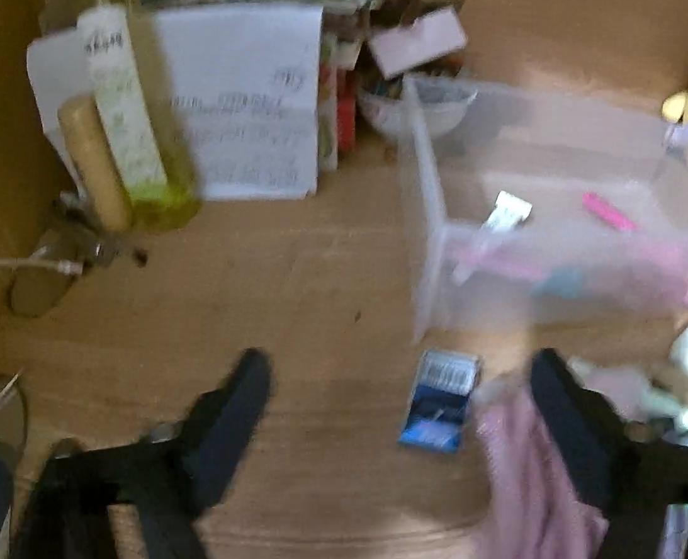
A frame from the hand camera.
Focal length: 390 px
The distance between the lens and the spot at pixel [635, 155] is 25.8 cm.
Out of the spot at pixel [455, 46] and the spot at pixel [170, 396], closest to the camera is the spot at pixel [170, 396].
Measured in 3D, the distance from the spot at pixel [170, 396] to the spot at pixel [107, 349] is 5.6 cm.
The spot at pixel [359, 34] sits 23.0 cm from the camera.
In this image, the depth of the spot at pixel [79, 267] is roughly 22.2 cm.
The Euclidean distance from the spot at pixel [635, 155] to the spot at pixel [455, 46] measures 18.8 cm.
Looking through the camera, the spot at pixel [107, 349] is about 19.4 cm away.
